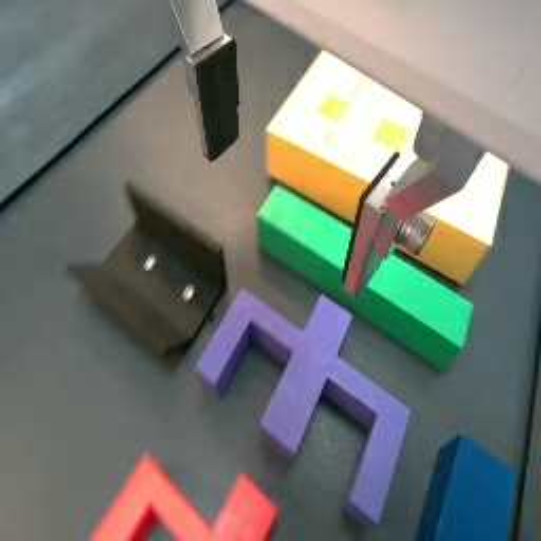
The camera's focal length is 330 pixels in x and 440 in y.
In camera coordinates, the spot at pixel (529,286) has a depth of 13.0 inches.
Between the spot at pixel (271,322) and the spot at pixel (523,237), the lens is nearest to the spot at pixel (271,322).
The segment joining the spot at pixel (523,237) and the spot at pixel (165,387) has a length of 15.4 inches.
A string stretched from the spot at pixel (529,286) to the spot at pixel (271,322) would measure 10.5 inches.
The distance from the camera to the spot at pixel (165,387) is 11.3 inches.
